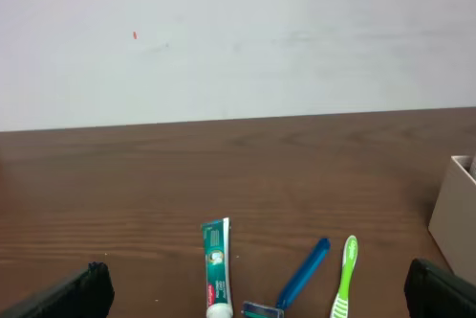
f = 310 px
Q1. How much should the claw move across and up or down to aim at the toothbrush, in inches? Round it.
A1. 3 to the right, then 6 down

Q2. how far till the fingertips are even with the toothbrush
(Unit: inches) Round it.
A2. 4

